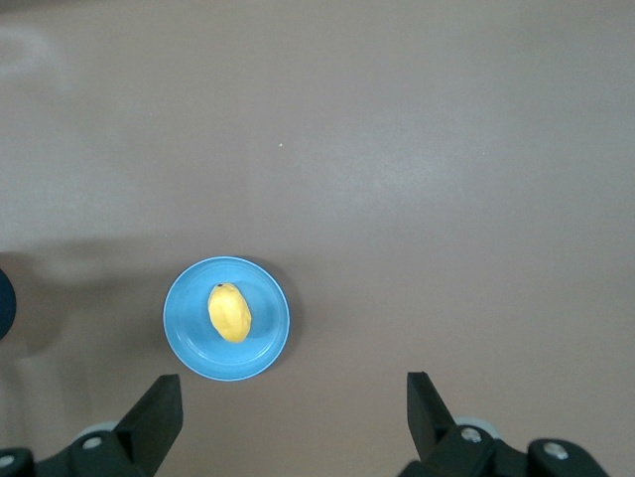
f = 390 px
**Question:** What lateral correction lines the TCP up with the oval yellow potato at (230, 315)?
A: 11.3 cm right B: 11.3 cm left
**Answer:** B

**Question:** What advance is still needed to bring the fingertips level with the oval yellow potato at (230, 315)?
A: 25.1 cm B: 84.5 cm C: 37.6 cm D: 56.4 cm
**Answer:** C

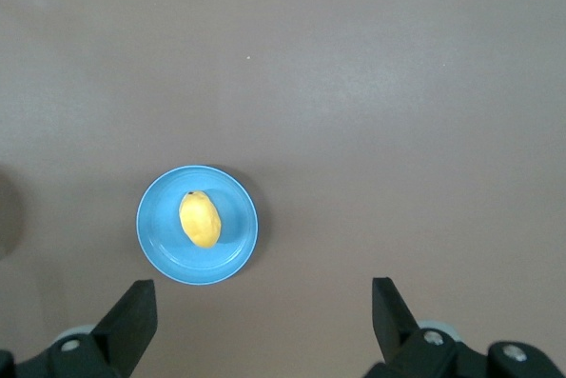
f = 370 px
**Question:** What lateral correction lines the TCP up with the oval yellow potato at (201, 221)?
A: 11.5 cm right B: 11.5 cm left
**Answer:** B

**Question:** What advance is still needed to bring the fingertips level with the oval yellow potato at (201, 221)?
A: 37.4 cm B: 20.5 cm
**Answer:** A

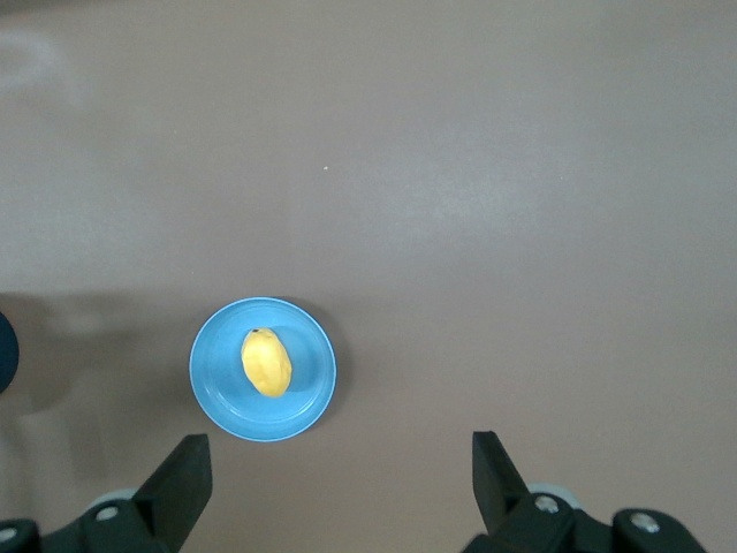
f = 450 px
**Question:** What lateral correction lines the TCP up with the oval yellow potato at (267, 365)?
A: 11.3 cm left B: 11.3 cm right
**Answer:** A

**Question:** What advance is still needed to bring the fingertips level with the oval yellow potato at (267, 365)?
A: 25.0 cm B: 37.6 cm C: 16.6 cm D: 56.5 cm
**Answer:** B

